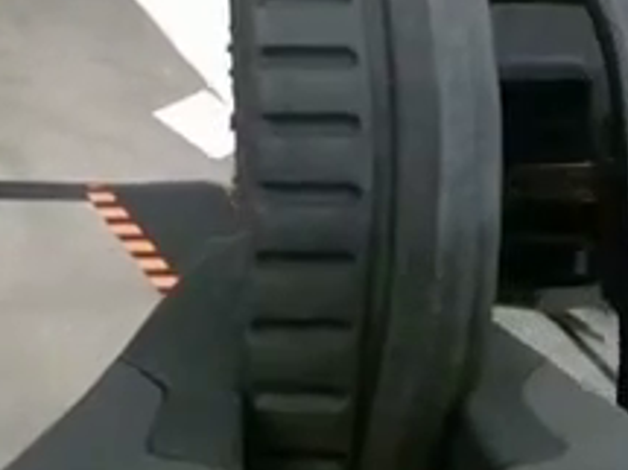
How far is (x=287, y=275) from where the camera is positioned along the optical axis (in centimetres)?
7.2

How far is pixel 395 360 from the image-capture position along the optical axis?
0.073 m

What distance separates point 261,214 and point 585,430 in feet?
0.088

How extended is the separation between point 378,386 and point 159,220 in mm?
2450

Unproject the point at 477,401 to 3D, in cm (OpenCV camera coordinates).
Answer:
(1.2, 1.2, 7.3)

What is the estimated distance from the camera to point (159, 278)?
7.548 feet

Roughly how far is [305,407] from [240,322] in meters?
0.012

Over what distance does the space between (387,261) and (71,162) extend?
8.332 ft

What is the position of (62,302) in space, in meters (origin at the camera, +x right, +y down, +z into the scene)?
(-0.551, 0.145, 2.063)

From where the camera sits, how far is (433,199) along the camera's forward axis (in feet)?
0.237

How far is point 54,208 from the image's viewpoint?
2.318 meters

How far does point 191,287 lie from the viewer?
0.305 feet

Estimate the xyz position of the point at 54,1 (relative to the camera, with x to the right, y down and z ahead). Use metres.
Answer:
(-0.924, -0.828, 3.238)

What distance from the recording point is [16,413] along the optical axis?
1762mm

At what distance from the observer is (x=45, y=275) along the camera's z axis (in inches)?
82.86

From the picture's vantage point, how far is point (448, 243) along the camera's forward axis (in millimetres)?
72
